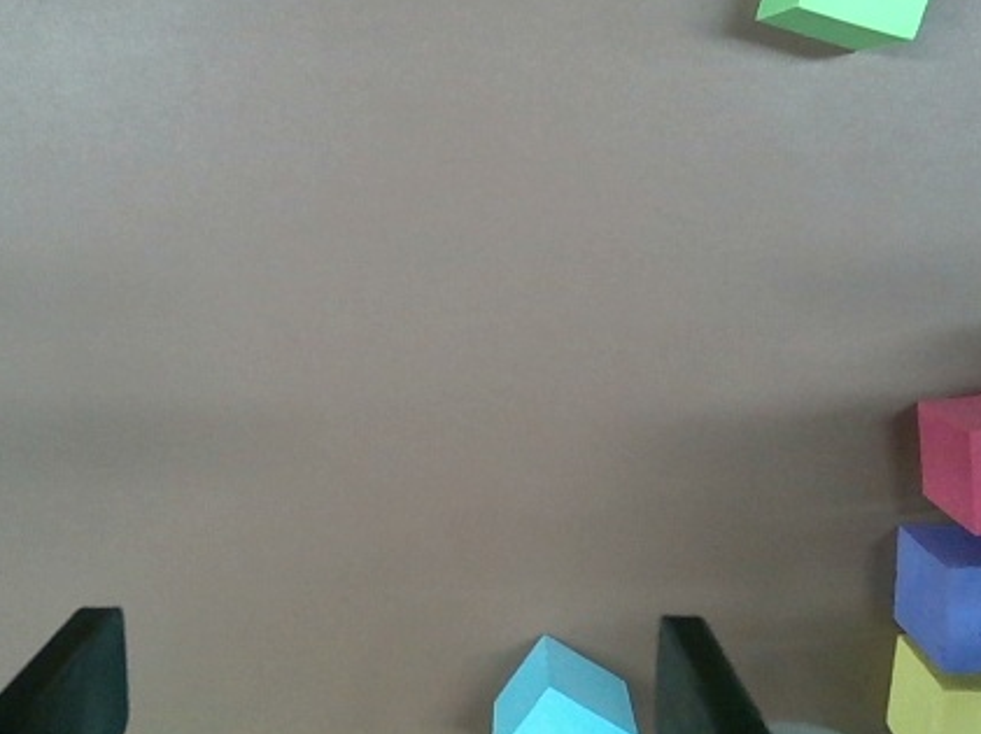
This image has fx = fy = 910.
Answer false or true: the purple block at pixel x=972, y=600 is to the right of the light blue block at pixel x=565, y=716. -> True
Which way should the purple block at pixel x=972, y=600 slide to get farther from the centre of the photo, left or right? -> Right
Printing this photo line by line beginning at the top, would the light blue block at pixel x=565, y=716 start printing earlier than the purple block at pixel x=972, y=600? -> No
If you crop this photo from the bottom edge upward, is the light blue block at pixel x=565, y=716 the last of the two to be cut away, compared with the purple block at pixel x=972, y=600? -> No
